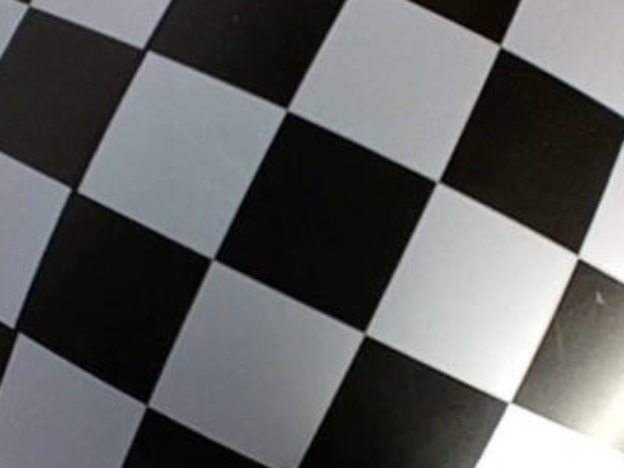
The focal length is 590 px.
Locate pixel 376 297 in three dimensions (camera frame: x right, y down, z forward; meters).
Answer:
(0.012, 0.012, 0.108)

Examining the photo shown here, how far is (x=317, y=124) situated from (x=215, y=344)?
46 mm

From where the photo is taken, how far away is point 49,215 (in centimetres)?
11.2

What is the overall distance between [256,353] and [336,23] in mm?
66

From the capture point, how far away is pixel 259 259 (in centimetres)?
10.9

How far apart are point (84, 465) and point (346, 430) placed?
55 millimetres

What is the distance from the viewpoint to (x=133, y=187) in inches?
4.38

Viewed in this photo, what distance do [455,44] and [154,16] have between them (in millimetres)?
61

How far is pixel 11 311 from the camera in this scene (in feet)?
0.36

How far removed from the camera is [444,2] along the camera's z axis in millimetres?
111

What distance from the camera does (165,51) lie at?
0.370ft

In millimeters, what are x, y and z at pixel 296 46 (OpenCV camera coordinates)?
(-3, -37, 112)

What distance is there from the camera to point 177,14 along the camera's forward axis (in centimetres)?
11.3

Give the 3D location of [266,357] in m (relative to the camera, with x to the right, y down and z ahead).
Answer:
(-0.009, 0.023, 0.108)

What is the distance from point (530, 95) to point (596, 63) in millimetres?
18

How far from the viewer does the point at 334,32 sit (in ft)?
0.37

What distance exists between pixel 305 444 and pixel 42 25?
104mm

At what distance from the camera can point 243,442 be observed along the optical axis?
0.11 meters
